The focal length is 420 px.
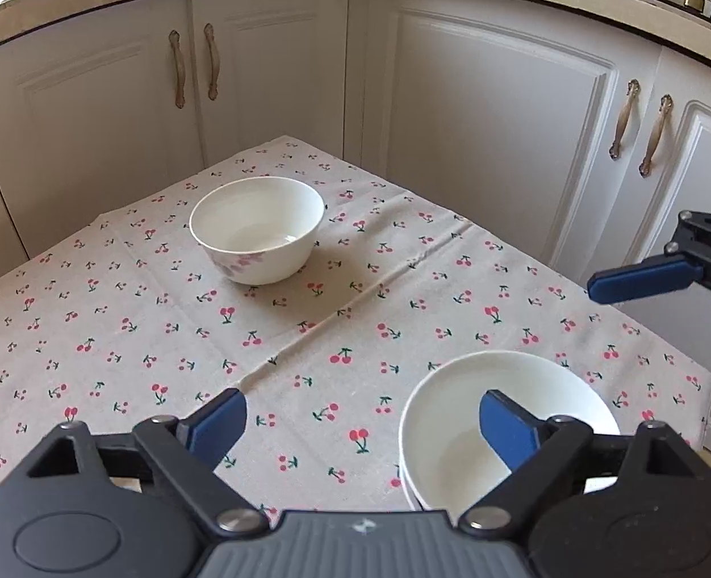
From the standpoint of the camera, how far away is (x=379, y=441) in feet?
0.817

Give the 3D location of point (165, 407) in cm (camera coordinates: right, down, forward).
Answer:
(-13.0, 8.0, 26.1)

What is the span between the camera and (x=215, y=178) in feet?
1.550

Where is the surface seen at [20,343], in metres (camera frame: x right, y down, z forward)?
(-0.296, 0.047, 0.285)

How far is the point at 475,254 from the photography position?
15.03 inches

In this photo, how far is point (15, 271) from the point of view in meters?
0.350

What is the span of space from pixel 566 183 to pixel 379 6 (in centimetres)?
51.4

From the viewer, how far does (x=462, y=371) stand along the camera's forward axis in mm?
211

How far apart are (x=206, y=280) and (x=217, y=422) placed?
252 mm

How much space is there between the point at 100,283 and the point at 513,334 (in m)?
0.365

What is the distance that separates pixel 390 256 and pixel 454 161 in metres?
0.531

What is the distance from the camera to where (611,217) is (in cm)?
62.8

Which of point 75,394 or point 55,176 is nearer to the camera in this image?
point 75,394

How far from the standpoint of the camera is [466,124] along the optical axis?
756 millimetres

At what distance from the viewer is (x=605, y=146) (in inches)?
22.93

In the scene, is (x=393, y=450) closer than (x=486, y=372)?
No

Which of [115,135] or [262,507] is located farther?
[115,135]

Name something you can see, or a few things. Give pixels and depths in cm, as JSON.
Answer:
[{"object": "cherry-print tablecloth", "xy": [113, 345], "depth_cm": 29.5}]
